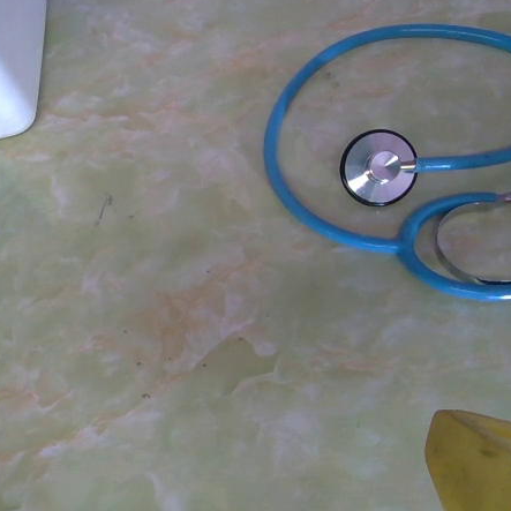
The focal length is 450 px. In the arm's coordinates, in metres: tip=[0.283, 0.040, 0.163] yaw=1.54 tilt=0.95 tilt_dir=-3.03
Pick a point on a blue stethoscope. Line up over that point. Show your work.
Blue stethoscope: pixel (378, 167)
Spot straight below the gripper: (265, 477)
Error right in the picture ≈ 0.084 m
Error up in the picture ≈ 0.161 m
Picture right, in the arm's axes = (cos(yaw), sin(yaw)) = (cos(1.54), sin(1.54)) = (0.031, 1.000)
Picture up, in the arm's axes = (-sin(yaw), cos(yaw)) = (-1.000, 0.031)
Move = error right × picture right + error up × picture up = 0.084 × (0.031, 1.000) + 0.161 × (-1.000, 0.031) = (-0.158, 0.089) m
New position = tip + move = (0.283, 0.040) + (-0.158, 0.089) = (0.125, 0.129) m
Distance to move = √((-0.158)² + 0.089²) = 0.181 m
Lined up before moving (within 0.02 m)? 0.181 ≥ 0.02, so no
